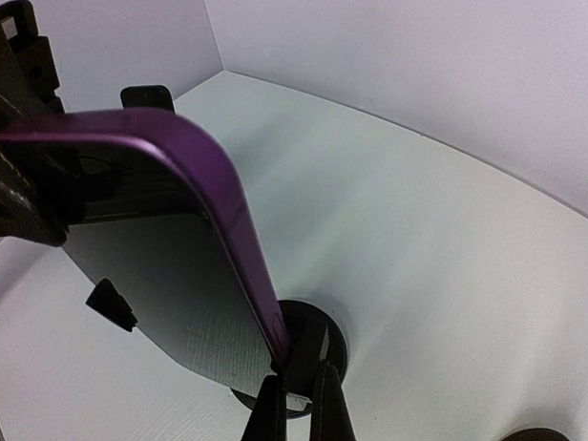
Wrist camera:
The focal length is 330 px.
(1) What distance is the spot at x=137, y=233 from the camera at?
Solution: Looks like 6.2cm.
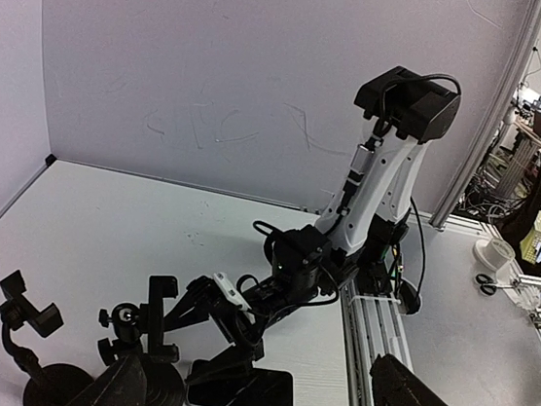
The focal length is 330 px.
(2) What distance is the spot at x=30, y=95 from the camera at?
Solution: Looks like 59.1cm.
